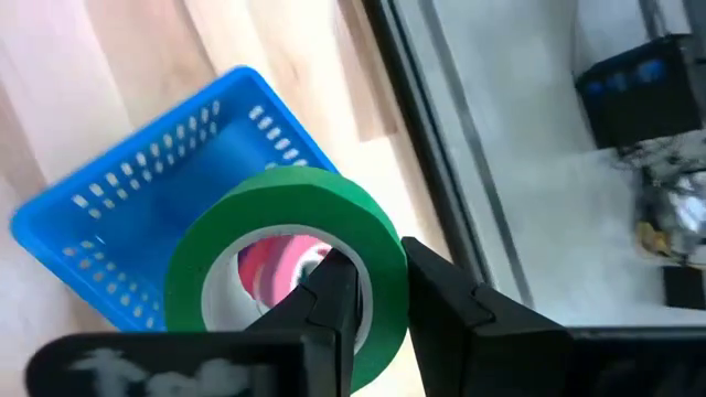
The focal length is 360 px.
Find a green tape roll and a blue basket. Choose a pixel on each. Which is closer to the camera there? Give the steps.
Green tape roll: pixel (295, 200), depth ~ 8.5 cm
Blue basket: pixel (102, 226), depth ~ 17.4 cm
Comparison: 8.5 < 17.4
Answer: green tape roll
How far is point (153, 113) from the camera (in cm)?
20.1
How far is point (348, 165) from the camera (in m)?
0.265
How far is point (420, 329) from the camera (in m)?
0.087
